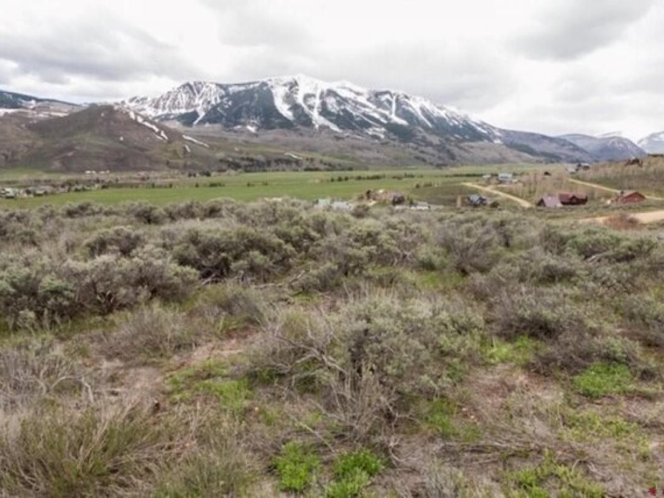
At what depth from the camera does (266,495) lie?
3404 millimetres

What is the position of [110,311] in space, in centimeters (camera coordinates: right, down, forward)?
(-390, 110, 751)

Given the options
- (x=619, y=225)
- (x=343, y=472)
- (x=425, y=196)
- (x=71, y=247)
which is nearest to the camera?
(x=343, y=472)

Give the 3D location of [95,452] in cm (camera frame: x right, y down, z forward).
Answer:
(-188, 162, 338)

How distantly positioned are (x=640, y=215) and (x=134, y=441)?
35278 mm

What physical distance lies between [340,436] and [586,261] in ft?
26.6

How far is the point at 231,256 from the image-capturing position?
33.0ft

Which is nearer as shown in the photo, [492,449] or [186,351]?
[492,449]

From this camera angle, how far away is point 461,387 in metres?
5.03

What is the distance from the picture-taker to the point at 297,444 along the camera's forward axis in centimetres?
400

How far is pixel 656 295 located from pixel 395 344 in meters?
6.03

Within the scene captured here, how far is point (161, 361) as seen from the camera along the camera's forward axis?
5770 millimetres

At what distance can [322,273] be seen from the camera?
351 inches

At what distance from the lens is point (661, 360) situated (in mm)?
5565

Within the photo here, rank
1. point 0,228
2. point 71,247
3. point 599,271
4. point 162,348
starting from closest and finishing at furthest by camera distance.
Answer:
point 162,348, point 599,271, point 71,247, point 0,228

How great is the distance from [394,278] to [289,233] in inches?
157

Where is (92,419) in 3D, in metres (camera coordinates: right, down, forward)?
(-2.02, 1.44, 3.61)

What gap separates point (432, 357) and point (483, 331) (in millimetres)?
1512

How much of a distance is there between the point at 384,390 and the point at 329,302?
12.1ft

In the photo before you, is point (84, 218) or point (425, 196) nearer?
point (84, 218)

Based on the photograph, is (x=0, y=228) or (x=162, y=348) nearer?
(x=162, y=348)

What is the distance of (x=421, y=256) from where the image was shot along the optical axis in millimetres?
10425

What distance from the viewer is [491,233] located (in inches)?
498
